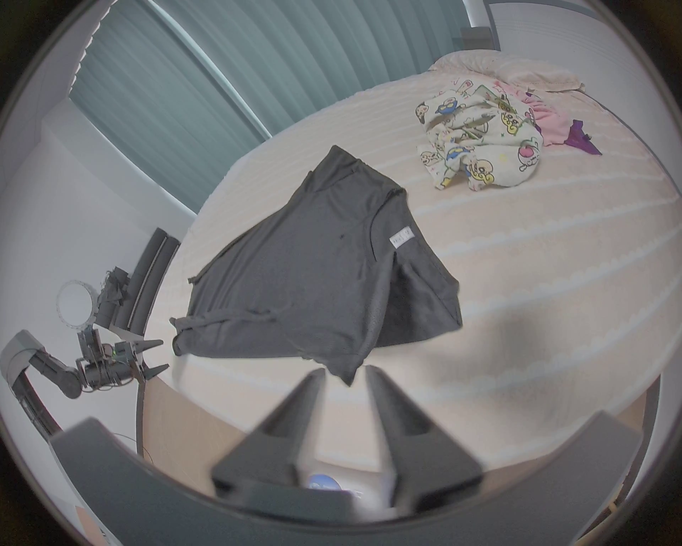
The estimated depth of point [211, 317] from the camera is 0.35 m.
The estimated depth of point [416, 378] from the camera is 0.16 m.
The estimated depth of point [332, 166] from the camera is 0.37 m.
